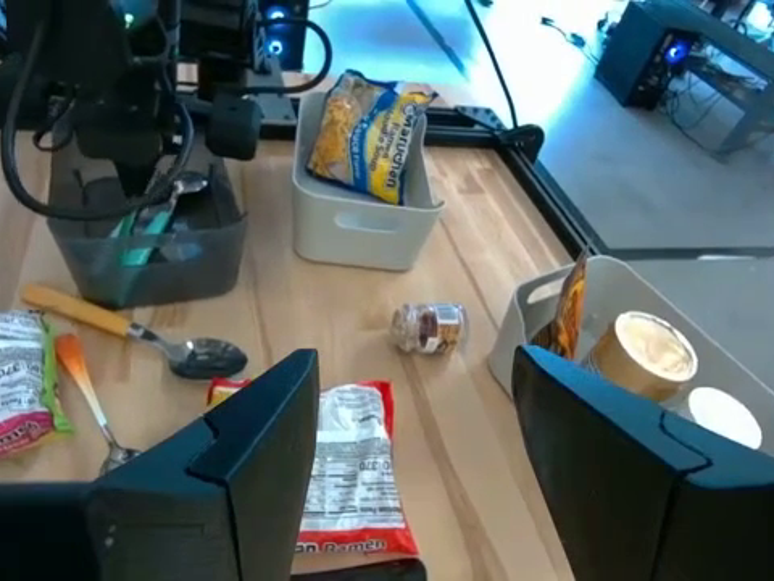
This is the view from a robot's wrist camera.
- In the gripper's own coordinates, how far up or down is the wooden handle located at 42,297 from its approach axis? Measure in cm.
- Move 9.3cm down.
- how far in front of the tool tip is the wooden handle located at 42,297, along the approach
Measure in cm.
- That'd be 27.6cm.
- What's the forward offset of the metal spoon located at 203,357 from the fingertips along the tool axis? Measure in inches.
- The metal spoon located at 203,357: 9.7in.
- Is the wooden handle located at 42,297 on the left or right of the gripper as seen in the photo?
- My answer: left.
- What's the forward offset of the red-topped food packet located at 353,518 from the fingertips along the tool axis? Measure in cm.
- Looks like 14.8cm.
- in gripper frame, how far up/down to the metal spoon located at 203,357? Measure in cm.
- Go 12.7cm down.
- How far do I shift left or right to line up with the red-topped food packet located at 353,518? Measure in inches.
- Probably 1.0in to the left.
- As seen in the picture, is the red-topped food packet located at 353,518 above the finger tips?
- No.
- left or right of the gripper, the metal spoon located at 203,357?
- I'd say left.
